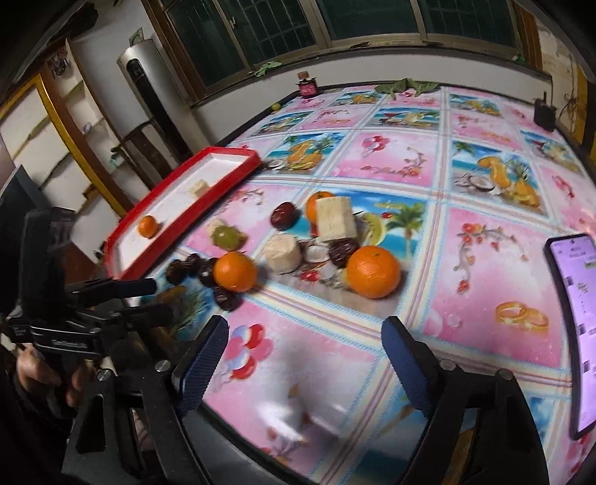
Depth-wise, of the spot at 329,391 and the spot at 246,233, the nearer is the spot at 329,391.
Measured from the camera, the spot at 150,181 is 146 cm away.
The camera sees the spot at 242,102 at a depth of 148 cm.
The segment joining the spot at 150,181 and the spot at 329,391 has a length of 196 cm.
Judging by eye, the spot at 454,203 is 18 cm from the camera.
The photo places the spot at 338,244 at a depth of 18 cm.
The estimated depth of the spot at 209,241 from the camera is 26 cm.
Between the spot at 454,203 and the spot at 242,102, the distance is 186 cm.
